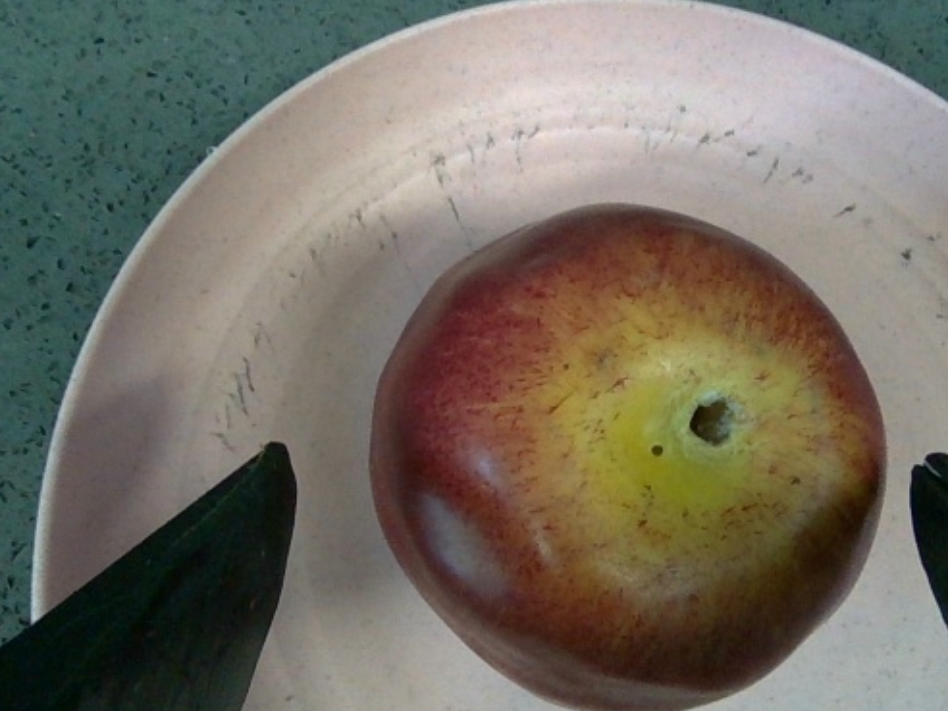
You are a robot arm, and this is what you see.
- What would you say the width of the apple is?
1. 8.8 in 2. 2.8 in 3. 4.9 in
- 2.
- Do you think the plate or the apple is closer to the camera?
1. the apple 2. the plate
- 1.
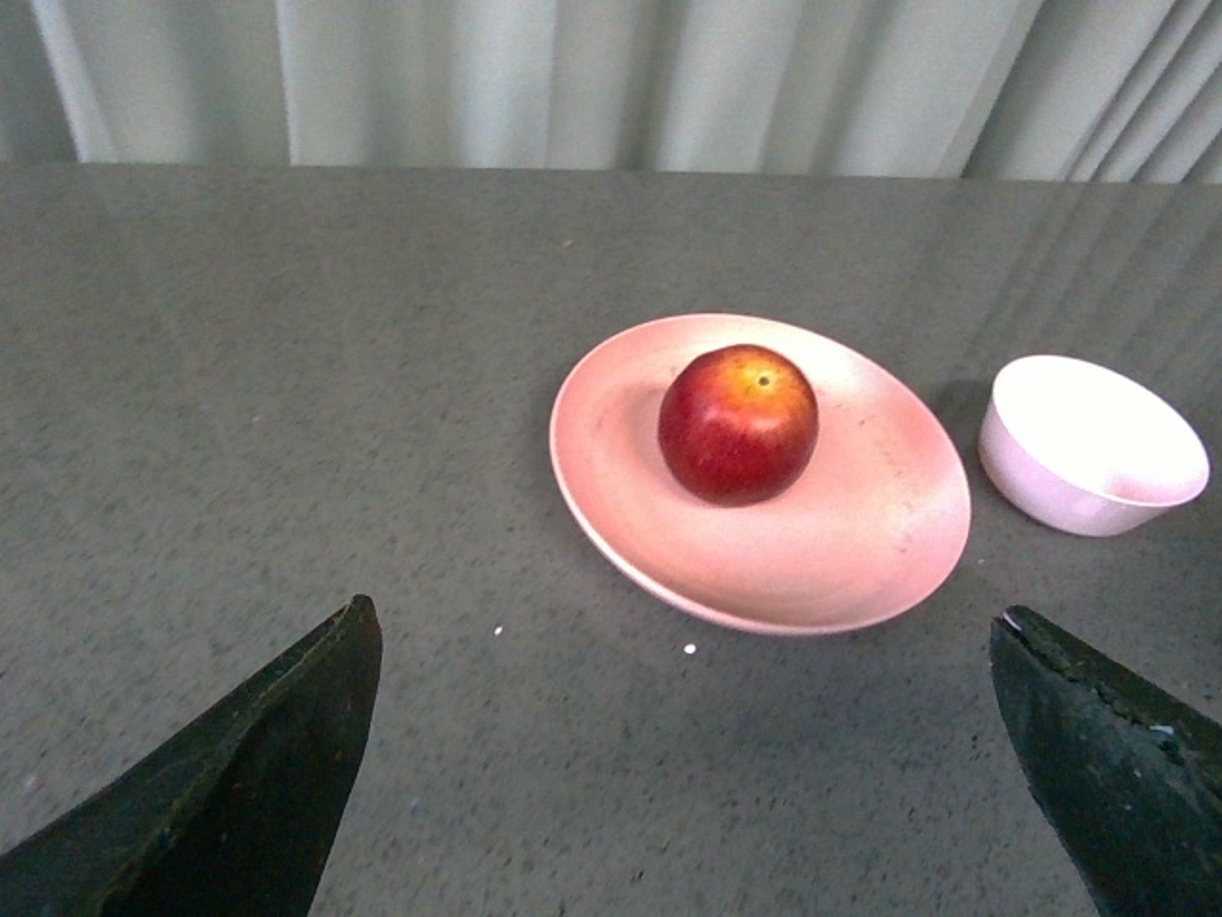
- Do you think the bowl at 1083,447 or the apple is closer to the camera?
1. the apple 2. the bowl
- 1.
